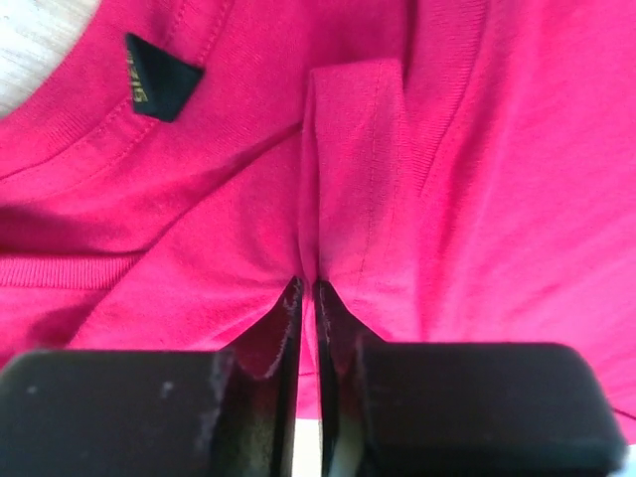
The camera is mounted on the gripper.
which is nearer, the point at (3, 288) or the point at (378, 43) It looks like the point at (378, 43) is nearer.
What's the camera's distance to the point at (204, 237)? Roughly 12.8 centimeters.
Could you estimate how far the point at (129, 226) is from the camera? About 12.3 centimeters from the camera.
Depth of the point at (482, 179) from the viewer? Looks like 13.0 centimeters.
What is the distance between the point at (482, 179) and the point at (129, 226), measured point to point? Around 11.6 centimeters, point to point.
